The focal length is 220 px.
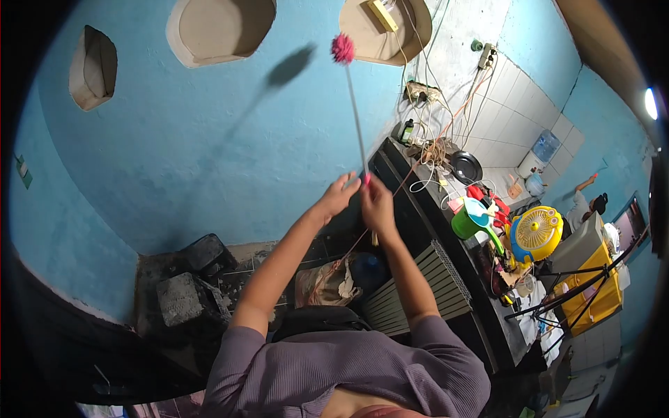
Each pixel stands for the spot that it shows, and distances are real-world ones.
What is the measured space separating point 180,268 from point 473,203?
189.7 cm

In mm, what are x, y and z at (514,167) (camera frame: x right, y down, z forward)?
(2094, -437, 1899)

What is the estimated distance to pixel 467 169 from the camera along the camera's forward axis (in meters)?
1.025

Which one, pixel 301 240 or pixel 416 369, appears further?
pixel 301 240

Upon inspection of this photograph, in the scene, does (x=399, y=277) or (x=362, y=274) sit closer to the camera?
(x=399, y=277)

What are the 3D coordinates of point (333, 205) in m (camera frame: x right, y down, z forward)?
(-0.012, 0.002, 0.421)

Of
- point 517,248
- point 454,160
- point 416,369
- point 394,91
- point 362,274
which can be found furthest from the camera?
point 362,274

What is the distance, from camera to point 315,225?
1.371ft

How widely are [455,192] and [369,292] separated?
809mm

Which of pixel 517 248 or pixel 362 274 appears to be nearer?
pixel 517 248

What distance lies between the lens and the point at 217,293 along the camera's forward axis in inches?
46.01

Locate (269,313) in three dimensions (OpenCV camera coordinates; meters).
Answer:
(-0.134, 0.210, 0.360)

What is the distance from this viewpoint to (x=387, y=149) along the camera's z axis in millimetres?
1136

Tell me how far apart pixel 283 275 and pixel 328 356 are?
0.178m

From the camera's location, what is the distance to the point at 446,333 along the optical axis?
290 mm

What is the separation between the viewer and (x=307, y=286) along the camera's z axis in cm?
125.5

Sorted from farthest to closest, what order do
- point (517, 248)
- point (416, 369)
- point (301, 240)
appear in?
point (517, 248), point (301, 240), point (416, 369)

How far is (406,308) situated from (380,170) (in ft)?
2.871

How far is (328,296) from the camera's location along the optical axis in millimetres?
1179

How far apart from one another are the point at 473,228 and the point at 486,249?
0.108 metres

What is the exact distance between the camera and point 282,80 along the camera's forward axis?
0.726 meters

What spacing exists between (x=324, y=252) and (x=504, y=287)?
1302 millimetres

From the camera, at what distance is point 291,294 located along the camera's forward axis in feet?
4.556
